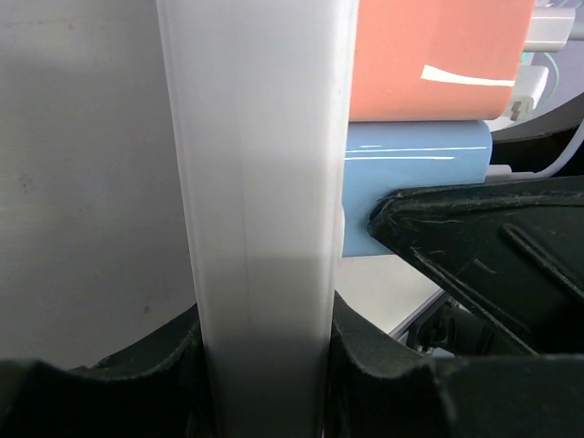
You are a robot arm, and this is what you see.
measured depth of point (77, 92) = 10.4 centimetres
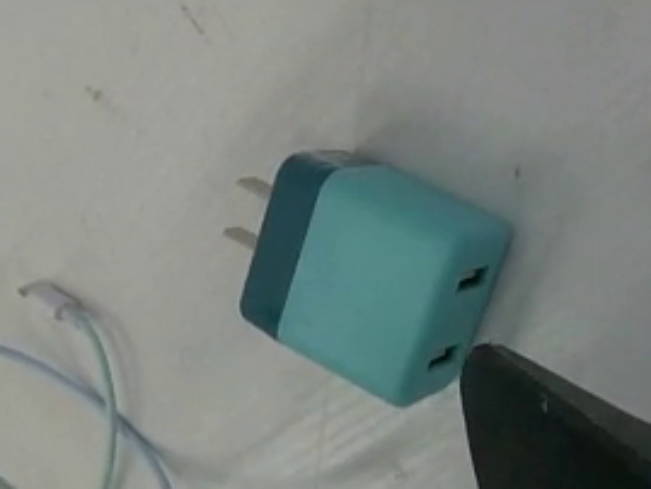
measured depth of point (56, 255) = 29.1 centimetres
